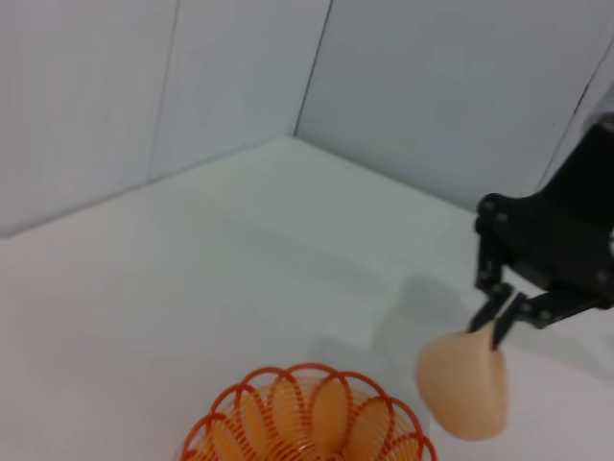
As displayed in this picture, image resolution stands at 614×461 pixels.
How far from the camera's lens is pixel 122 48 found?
527 mm

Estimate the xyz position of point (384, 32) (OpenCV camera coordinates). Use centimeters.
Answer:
(12.6, -30.3, 88.8)

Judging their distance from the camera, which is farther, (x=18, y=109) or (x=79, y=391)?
(x=18, y=109)

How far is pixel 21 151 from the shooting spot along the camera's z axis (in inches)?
18.67

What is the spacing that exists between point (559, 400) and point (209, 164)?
0.486m

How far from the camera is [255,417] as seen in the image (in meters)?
0.361

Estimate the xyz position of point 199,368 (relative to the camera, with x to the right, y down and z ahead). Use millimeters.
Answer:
(-74, 98, 426)

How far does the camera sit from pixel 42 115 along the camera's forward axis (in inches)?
18.81

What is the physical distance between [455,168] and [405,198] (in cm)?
10.3

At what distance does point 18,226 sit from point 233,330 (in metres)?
0.209

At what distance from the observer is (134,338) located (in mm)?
434

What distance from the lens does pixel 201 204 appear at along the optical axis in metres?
0.659

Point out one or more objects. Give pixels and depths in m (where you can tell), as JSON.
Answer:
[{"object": "basket", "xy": [309, 419], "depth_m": 0.376}, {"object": "pastry", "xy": [463, 384]}]

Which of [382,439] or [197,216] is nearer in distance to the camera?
[382,439]

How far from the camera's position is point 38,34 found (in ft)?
1.439

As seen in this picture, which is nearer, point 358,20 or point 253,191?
point 253,191

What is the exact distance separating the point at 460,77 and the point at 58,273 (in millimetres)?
639

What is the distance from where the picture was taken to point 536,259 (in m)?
0.353
